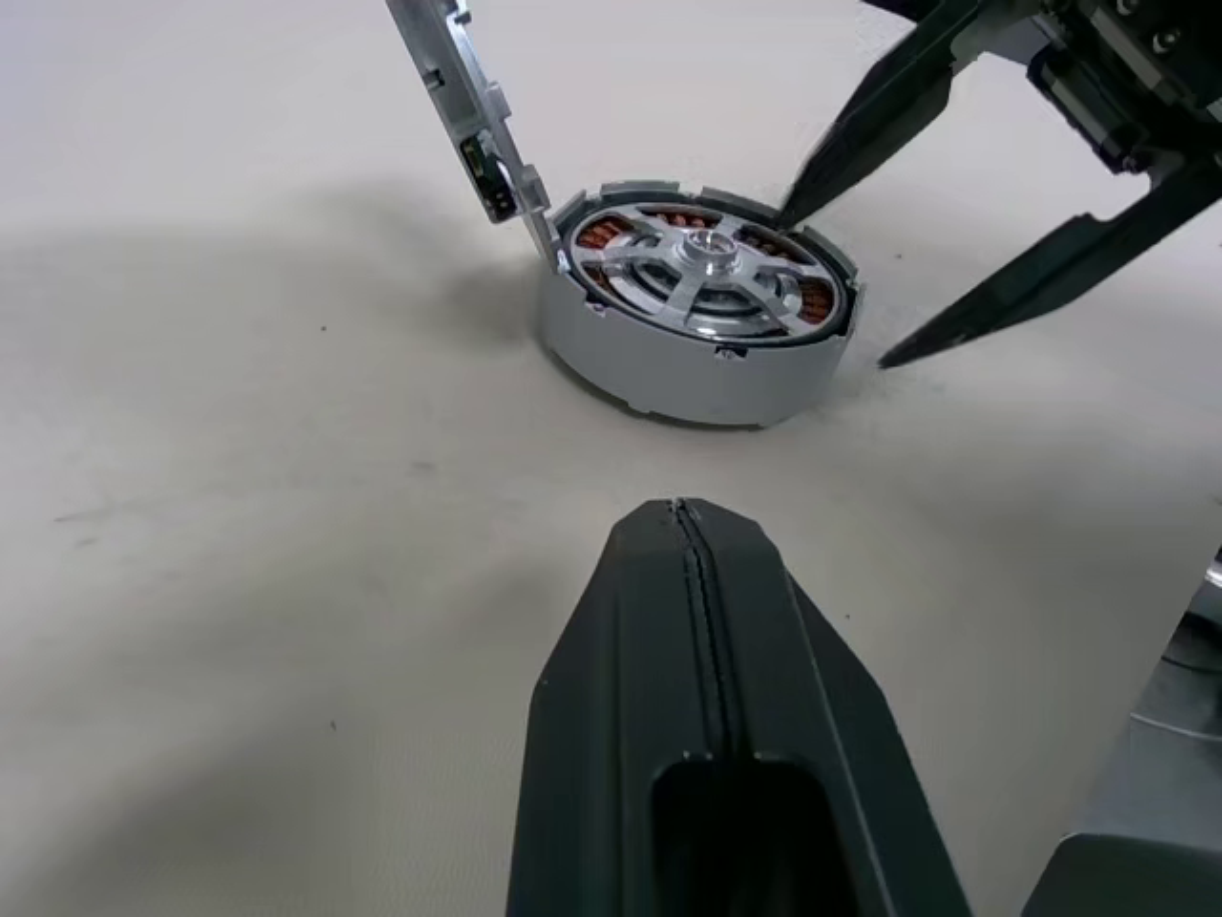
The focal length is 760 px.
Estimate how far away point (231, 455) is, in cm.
16.7
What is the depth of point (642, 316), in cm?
19.4
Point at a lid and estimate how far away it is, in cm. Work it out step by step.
Position in the image: (472, 106)
Edge pixels: (452, 142), (506, 118)
Size in pixels = √((506 - 452)² + (142 - 118)²) = 59 px
Real size ≈ 1.3 cm
Depth = focal length × real size / size in pixels = 760 × 1.3 / 59 = 16.7 cm
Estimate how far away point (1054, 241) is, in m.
0.185
